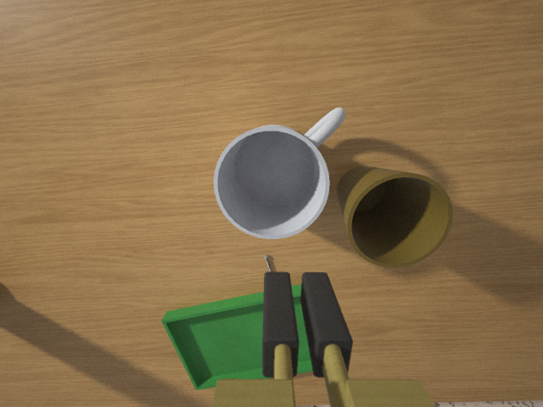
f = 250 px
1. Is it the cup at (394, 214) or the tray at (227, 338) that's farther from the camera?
The tray
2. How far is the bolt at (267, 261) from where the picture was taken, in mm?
299 millimeters
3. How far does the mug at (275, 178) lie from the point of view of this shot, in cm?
26.7 centimeters
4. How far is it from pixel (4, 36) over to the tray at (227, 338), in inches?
15.8 inches
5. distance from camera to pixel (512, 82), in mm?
233 millimeters
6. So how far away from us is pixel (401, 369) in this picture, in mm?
347 millimeters
